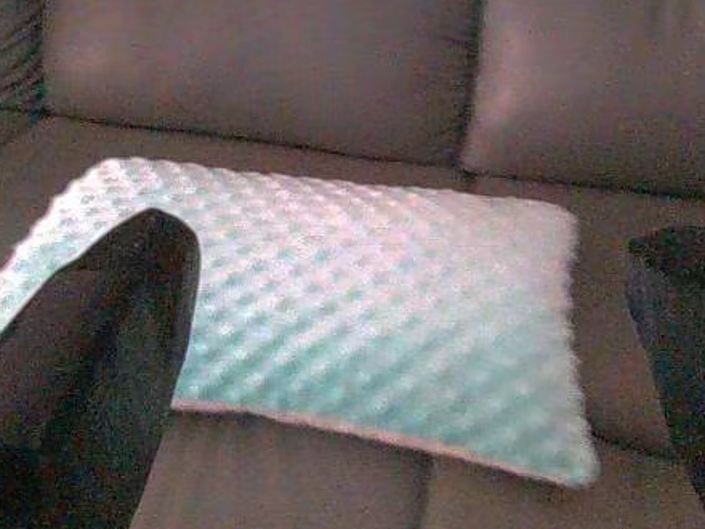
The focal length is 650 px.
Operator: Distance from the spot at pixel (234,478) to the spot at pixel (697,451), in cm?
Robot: 37.8 centimeters.
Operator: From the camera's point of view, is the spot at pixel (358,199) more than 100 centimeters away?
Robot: No.
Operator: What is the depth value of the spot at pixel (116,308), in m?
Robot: 0.071 meters.
